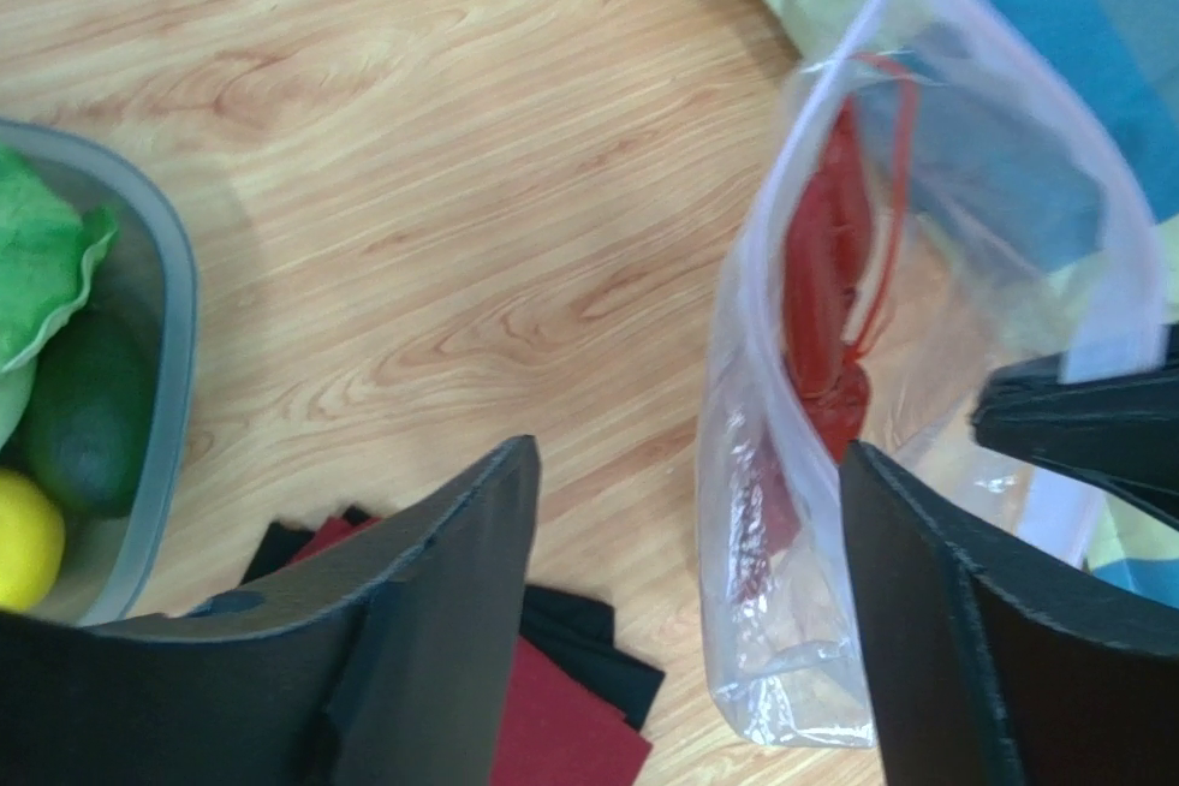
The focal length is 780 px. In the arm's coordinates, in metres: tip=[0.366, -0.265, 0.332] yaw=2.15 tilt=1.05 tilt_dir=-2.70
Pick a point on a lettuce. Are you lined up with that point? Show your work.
Lettuce: pixel (13, 249)
Where the gripper would land, going straight down: (568, 477)
Gap right in the image ~ -0.235 m
Gap up in the image ~ 0.087 m
Image right, in the arm's axes = (cos(yaw), sin(yaw)) = (cos(2.15), sin(2.15)) = (-0.547, 0.837)
Image up, in the arm's axes = (-sin(yaw), cos(yaw)) = (-0.837, -0.547)
Move = gap right * image right + gap up * image up = -0.235 * (-0.547, 0.837) + 0.087 * (-0.837, -0.547) = (0.056, -0.244) m
Target = tip + move = (0.366, -0.265) + (0.056, -0.244) = (0.422, -0.509) m
Length of the move = sqrt(0.056**2 + (-0.244)**2) = 0.250 m
Lined up (within 0.02 m)? 0.250 >= 0.02, so no
